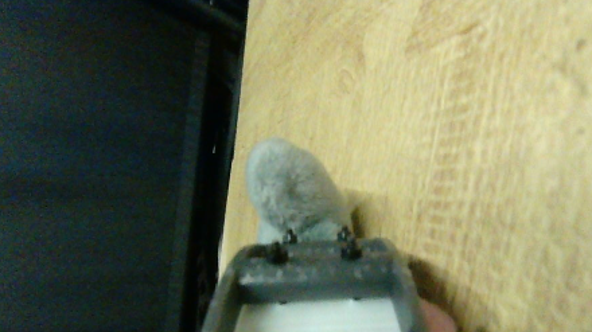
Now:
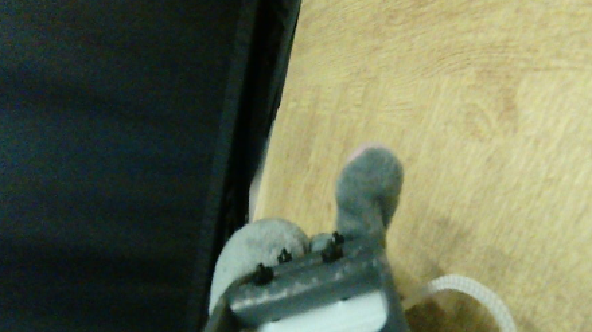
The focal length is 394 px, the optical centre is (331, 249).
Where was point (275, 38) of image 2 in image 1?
[227, 106]
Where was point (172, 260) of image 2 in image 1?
[141, 322]
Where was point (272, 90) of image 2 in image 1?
[229, 151]
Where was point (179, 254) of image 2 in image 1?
[148, 315]
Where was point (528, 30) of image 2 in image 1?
out of view
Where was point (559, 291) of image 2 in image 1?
[398, 168]
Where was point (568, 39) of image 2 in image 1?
out of view
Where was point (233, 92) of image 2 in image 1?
[192, 155]
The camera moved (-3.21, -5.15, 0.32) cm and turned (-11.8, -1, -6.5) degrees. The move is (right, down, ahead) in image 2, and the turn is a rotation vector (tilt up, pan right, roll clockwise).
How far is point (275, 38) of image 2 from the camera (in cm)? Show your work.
In image 1: (227, 106)
Lens distortion: small
Corrected for the turn = (227, 106) rotated by (11.8, 1, 6.5) degrees = (247, -6)
Shift in y = -6 - 38 = -44 px
Pixels from centre = -6 - 249 = -255 px
Depth = (focal length · move down - pixels from centre · move ahead) / shift = (394 · (-5.15) - (-255) · 0.32) / (-44) = (-2029.1 - (-81.6)) / (-44) = -1947.5 / (-44) = 44.3 cm
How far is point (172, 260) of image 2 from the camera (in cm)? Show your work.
In image 1: (141, 322)
Lens distortion: small
Corrected for the turn = (141, 322) rotated by (11.8, 1, 6.5) degrees = (149, 219)
Shift in y = 219 - 260 = -41 px
Pixels from centre = 219 - 249 = -30 px
Depth = (focal length · move down - pixels from centre · move ahead) / shift = (394 · (-5.15) - (-30) · 0.32) / (-41) = (-2029.1 - (-9.6)) / (-41) = -2019.5 / (-41) = 49.3 cm
